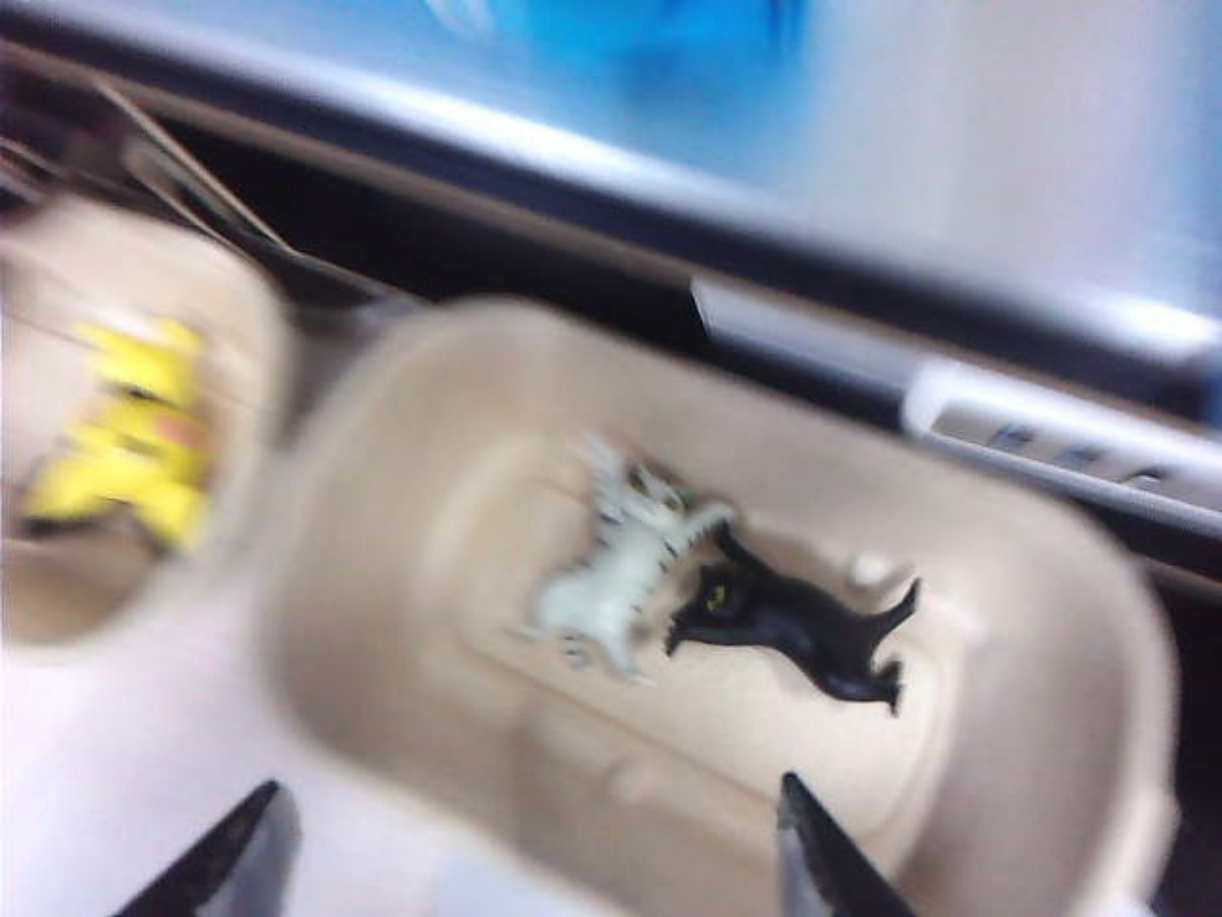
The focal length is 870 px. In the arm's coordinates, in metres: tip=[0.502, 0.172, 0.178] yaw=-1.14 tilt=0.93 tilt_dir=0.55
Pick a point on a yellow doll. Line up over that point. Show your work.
Yellow doll: pixel (125, 444)
Where the gripper would land: (678, 795)
Error right in the image: about -0.151 m
Error up in the image: about 0.089 m
Image right, in the arm's axes = (cos(yaw), sin(yaw)) = (cos(-1.14), sin(-1.14)) = (0.418, -0.909)
Image up, in the arm's axes = (-sin(yaw), cos(yaw)) = (0.909, 0.418)
Move = error right * image right + error up * image up = -0.151 * (0.418, -0.909) + 0.089 * (0.909, 0.418) = (0.018, 0.174) m
New position = tip + move = (0.502, 0.172) + (0.018, 0.174) = (0.520, 0.346) m
Distance to move = sqrt(0.018^2 + 0.174^2) = 0.175 m
Lined up already (within 0.02 m)? 0.175 >= 0.02, so no
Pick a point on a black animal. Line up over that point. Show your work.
Black animal: pixel (791, 614)
Where the gripper would land: (678, 795)
Error right in the image: about 0.031 m
Error up in the image: about 0.041 m
Image right, in the arm's axes = (cos(yaw), sin(yaw)) = (cos(-1.14), sin(-1.14)) = (0.418, -0.909)
Image up, in the arm's axes = (-sin(yaw), cos(yaw)) = (0.909, 0.418)
Move = error right * image right + error up * image up = 0.031 * (0.418, -0.909) + 0.041 * (0.909, 0.418) = (0.050, -0.011) m
New position = tip + move = (0.502, 0.172) + (0.050, -0.011) = (0.552, 0.161) m
Distance to move = sqrt(0.050^2 + (-0.011)^2) = 0.051 m
Lined up already (within 0.02 m)? 0.051 >= 0.02, so no
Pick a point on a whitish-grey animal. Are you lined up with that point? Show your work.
Whitish-grey animal: pixel (615, 564)
Where the gripper would land: (678, 795)
Error right in the image: about -0.014 m
Error up in the image: about 0.057 m
Image right, in the arm's axes = (cos(yaw), sin(yaw)) = (cos(-1.14), sin(-1.14)) = (0.418, -0.909)
Image up, in the arm's axes = (-sin(yaw), cos(yaw)) = (0.909, 0.418)
Move = error right * image right + error up * image up = -0.014 * (0.418, -0.909) + 0.057 * (0.909, 0.418) = (0.046, 0.037) m
New position = tip + move = (0.502, 0.172) + (0.046, 0.037) = (0.548, 0.209) m
Distance to move = sqrt(0.046^2 + 0.037^2) = 0.059 m
Lined up (within 0.02 m)? 0.059 >= 0.02, so no
